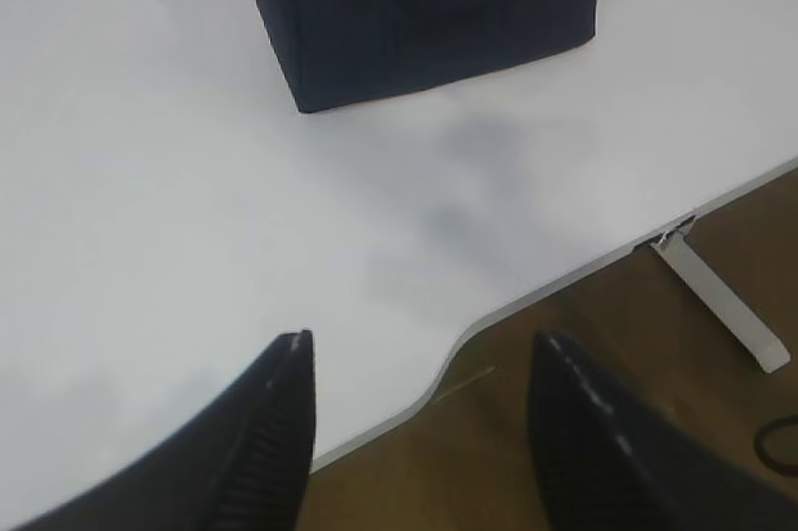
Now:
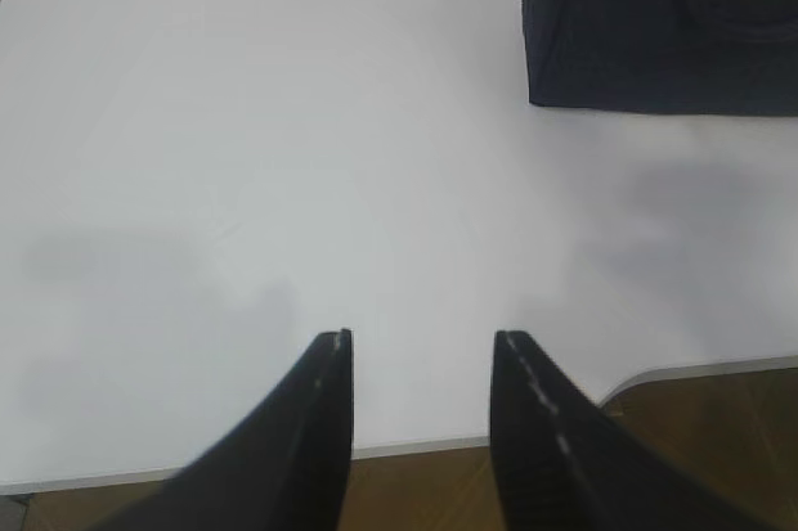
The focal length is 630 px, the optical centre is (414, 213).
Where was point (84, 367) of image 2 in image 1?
out of view
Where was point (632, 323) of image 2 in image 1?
[451, 287]
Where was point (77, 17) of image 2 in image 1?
out of view
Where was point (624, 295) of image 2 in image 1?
[437, 264]
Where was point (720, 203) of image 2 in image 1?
[492, 156]
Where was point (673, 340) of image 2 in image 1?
[489, 289]
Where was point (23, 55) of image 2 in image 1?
out of view
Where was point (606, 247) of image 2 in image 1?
[409, 226]
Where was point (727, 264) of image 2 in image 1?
[514, 207]
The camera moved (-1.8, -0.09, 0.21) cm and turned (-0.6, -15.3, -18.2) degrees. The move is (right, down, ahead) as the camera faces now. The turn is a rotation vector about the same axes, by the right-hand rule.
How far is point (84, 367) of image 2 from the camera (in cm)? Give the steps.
In image 1: out of view, so can't triangulate
Depth by eye ≈ 32.8 cm
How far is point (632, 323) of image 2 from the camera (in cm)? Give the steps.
In image 1: (451, 287)
Lens distortion: small
Corrected for the turn = (451, 287) rotated by (0.6, 15.3, 18.2) degrees = (598, 319)
Parallax in x = 598 − 632 = -34 px
Pixels from centre = 598 − 414 = 184 px
Depth = (focal length × move right − pixels from centre × move ahead) / parallax = (630 × (-1.8) − 184 × 0.21) / (-34) = (-1134 − 38.64) / (-34) = -1172.64 / (-34) = 34.5 cm
